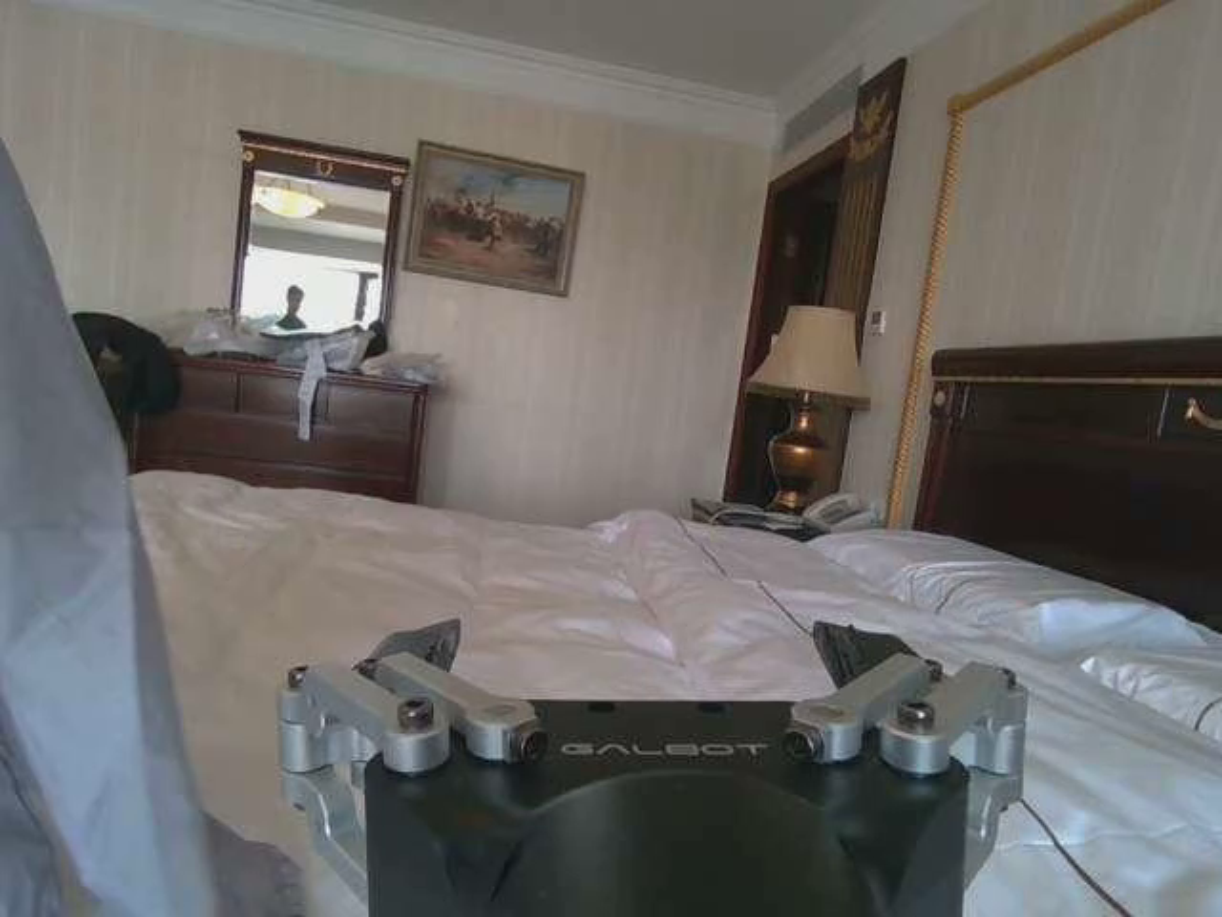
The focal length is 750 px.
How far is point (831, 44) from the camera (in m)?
3.182
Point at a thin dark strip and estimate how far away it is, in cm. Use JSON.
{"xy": [1051, 830], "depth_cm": 56.6}
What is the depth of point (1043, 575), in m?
1.548
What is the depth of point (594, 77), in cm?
367.0
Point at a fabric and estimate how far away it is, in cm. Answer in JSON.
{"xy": [1051, 610], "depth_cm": 132.0}
